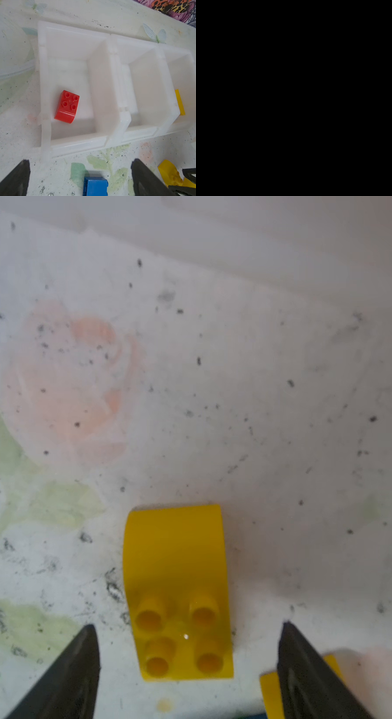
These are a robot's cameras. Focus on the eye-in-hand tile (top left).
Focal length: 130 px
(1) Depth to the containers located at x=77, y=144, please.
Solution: approximately 7.5 in
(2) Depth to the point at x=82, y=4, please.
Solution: approximately 12.3 in
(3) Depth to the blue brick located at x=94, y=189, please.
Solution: approximately 8.5 in
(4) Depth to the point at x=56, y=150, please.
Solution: approximately 6.8 in
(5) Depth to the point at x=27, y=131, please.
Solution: approximately 7.7 in
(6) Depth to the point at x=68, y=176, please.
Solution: approximately 8.4 in
